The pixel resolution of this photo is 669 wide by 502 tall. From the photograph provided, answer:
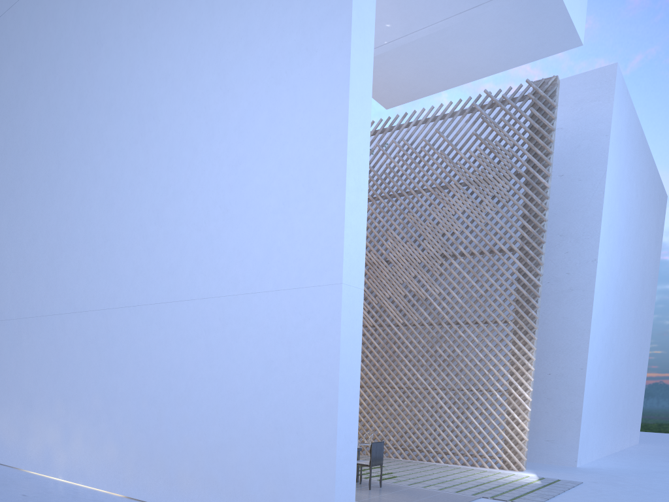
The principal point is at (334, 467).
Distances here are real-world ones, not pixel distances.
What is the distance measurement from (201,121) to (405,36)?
2.37m

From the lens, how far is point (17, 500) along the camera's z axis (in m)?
3.84

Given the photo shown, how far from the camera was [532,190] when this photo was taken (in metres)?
5.86

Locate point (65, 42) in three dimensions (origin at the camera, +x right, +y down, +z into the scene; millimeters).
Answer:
(-1981, -3127, 3962)

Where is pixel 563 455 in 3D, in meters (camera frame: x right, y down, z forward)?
(2.90, -0.15, 6.82)

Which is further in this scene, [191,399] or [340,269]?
[191,399]

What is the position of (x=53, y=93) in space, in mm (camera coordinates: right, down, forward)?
(-2161, -2868, 4130)

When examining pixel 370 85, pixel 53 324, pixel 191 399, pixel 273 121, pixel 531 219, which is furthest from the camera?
pixel 531 219

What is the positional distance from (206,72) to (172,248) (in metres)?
0.99

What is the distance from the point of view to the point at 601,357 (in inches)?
281

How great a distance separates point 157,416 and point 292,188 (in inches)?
68.7

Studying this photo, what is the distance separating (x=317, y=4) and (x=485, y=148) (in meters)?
4.06

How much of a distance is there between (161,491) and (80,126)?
2752 mm

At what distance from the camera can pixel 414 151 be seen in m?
6.38

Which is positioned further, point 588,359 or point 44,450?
point 588,359

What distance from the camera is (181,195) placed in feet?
11.0

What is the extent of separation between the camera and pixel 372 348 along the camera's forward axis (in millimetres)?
6934

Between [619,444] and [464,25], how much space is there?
6640 mm

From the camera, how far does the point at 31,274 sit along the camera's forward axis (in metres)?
4.62

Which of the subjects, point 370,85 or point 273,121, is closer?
point 370,85

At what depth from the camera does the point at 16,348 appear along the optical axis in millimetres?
4908

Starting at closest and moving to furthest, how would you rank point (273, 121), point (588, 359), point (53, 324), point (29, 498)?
point (273, 121) → point (29, 498) → point (53, 324) → point (588, 359)

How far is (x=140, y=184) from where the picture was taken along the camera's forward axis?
11.8ft
